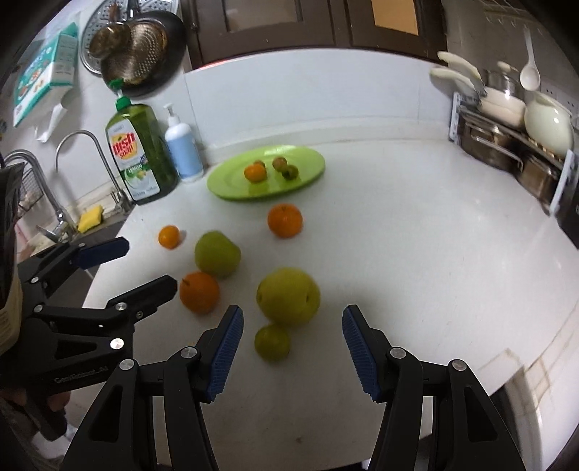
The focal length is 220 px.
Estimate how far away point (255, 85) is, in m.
0.401
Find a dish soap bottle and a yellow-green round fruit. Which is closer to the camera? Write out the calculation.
Dish soap bottle: at (180, 139), depth ≈ 37.5 cm
Yellow-green round fruit: at (288, 295), depth ≈ 16.6 cm
Depths: 16.6 < 37.5
Closer to the camera: yellow-green round fruit
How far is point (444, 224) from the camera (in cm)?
25.8
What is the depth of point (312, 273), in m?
0.231
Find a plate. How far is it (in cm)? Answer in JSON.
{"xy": [228, 182], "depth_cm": 39.5}
